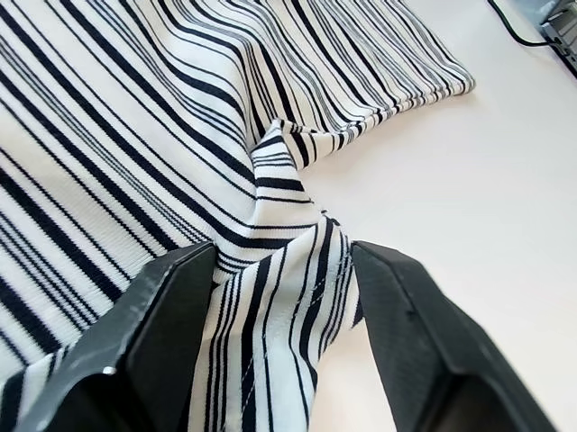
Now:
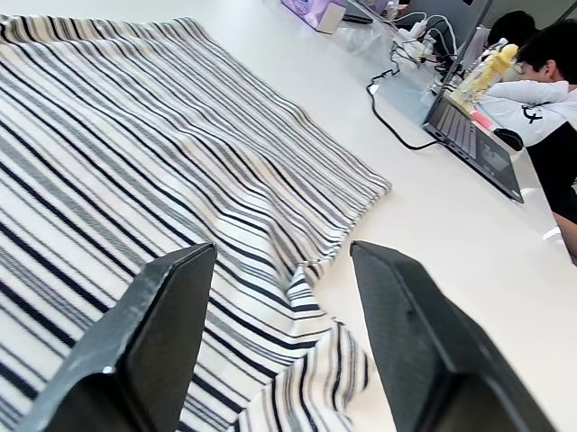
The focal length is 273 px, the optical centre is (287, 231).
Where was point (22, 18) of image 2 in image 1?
out of view
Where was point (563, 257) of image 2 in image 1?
out of view
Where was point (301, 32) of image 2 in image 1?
out of view
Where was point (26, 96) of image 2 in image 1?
out of view
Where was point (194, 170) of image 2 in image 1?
out of view
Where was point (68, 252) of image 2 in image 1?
out of view
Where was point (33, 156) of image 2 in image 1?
out of view
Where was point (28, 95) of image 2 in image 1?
out of view
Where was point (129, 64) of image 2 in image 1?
out of view
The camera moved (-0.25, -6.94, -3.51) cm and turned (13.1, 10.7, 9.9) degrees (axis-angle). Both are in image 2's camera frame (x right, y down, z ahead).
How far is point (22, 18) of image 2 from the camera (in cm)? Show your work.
In image 1: out of view, so can't triangulate
Estimated depth ≈ 19.7 cm
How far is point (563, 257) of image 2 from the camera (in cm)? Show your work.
In image 1: out of view, so can't triangulate
Estimated depth ≈ 47.6 cm
